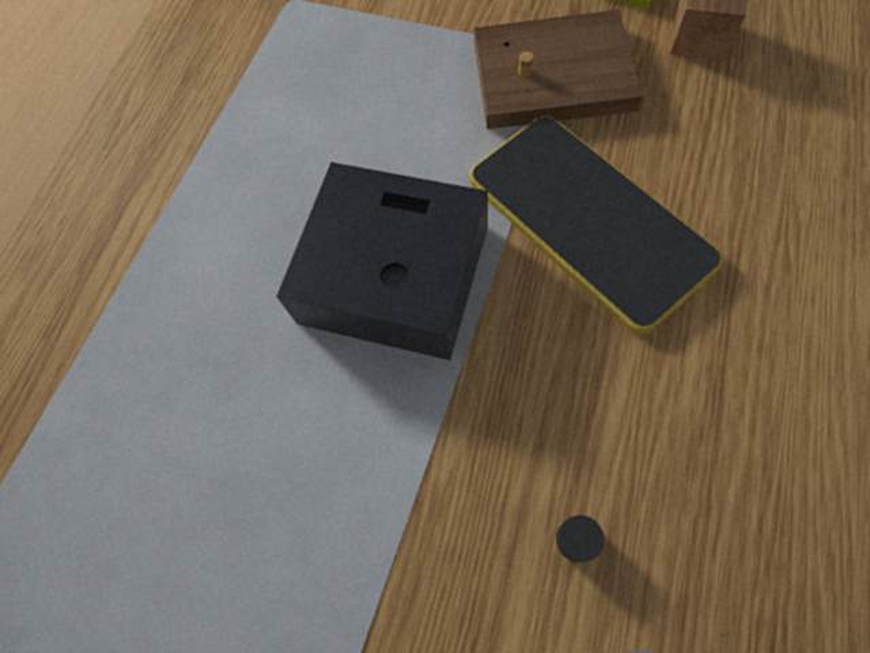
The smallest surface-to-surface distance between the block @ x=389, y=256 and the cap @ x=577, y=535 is 0.105 meters.
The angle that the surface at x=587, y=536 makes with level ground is 0 deg.
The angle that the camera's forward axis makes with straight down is 23 deg.
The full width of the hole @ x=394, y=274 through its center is 0.015 meters.
